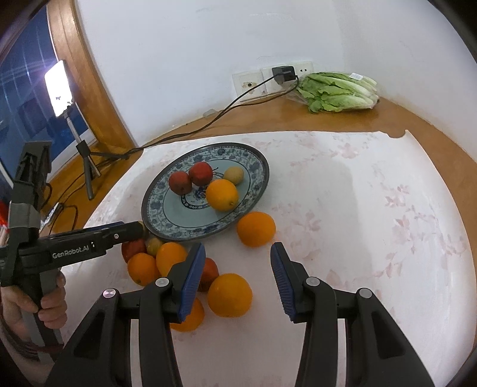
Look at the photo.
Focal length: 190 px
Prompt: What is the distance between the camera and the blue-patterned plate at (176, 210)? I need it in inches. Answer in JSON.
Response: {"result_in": 8.9}

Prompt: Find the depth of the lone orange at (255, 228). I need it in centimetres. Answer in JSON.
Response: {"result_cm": 15.4}

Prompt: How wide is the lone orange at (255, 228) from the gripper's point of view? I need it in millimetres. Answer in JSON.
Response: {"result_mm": 34}

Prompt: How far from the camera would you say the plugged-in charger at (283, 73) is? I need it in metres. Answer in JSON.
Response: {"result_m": 0.379}

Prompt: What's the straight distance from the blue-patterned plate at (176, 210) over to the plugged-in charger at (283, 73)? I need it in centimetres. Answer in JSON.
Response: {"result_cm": 41.6}

